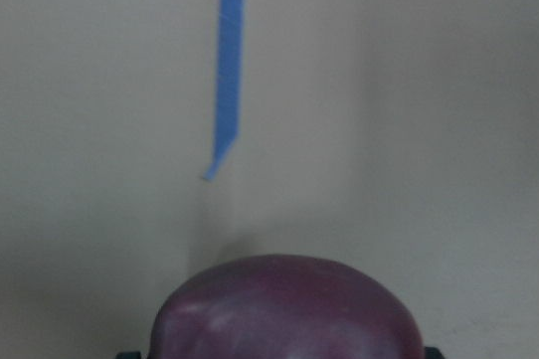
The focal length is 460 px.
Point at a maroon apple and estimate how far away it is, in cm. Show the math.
Position in the image: (272, 343)
Opposite edges: (151, 344), (422, 344)
Size in the image = 422 - 151 = 271 px
True size ≈ 8.4 cm
Distance from the camera = focal length * true size / size in the image = 460 * 8.4 / 271 = 14.3 cm
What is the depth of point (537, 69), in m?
0.202
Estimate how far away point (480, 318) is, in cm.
20.5
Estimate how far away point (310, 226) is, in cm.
19.7
